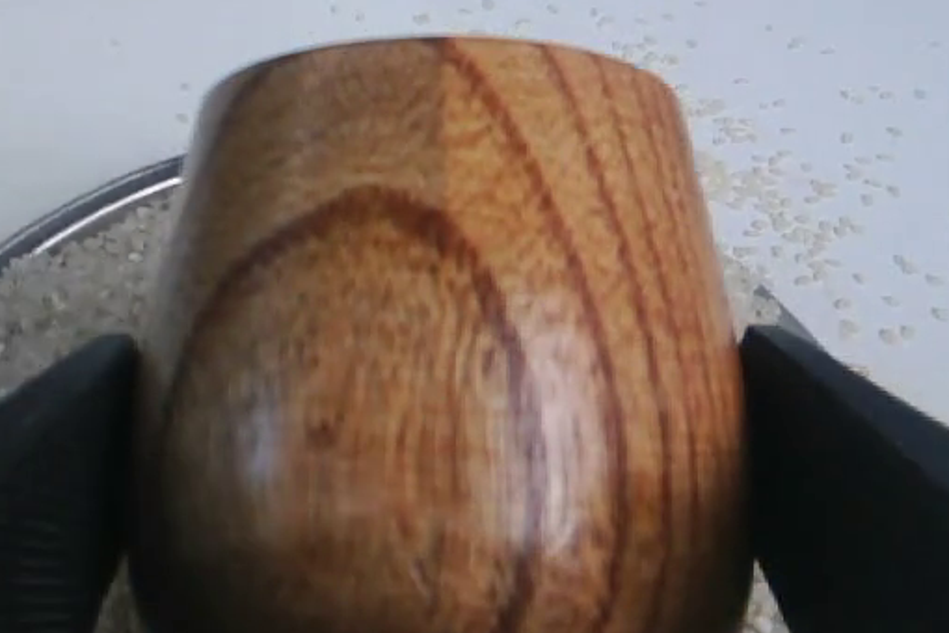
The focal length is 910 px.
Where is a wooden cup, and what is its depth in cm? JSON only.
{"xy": [440, 417], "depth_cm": 8.0}
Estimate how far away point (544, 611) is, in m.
0.078
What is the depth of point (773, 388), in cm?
10.3
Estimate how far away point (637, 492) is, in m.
0.084
